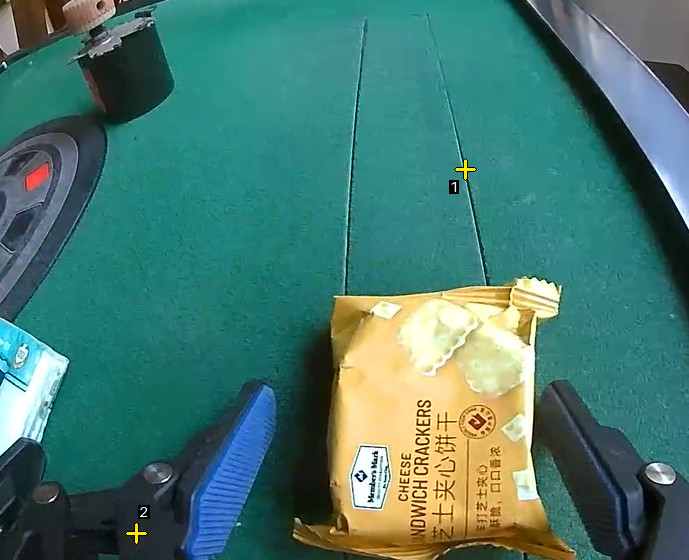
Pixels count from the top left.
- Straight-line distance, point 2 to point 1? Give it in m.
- 0.173 m
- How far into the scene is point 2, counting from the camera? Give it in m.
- 0.059 m
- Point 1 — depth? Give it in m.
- 0.176 m
